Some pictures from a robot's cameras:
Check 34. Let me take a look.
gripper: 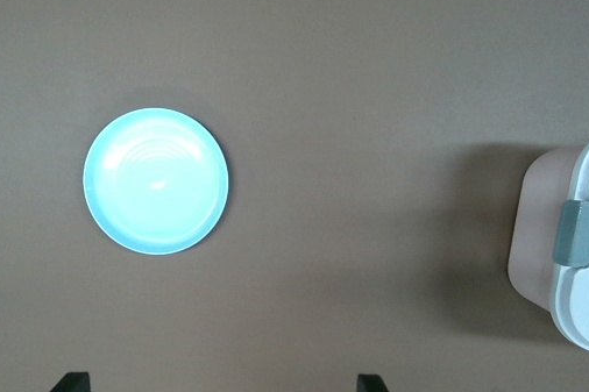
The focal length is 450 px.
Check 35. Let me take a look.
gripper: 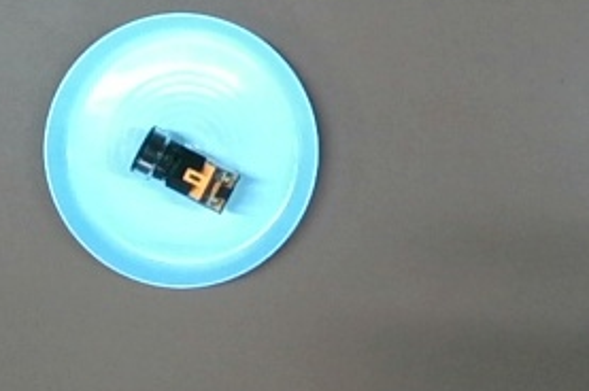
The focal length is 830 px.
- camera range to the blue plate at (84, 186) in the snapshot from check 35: 57.4 cm
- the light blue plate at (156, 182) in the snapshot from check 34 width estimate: 18.9 cm
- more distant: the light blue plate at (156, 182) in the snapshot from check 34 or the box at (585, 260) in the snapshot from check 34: the light blue plate
